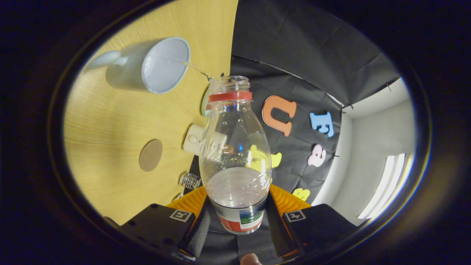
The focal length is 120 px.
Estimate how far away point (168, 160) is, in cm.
37.7
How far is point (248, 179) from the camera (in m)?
0.088
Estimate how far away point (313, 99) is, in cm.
103.8
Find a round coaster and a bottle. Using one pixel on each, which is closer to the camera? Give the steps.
Round coaster: pixel (151, 155), depth ≈ 26.7 cm
Bottle: pixel (235, 154), depth ≈ 8.6 cm
Comparison: 8.6 < 26.7
Closer: bottle
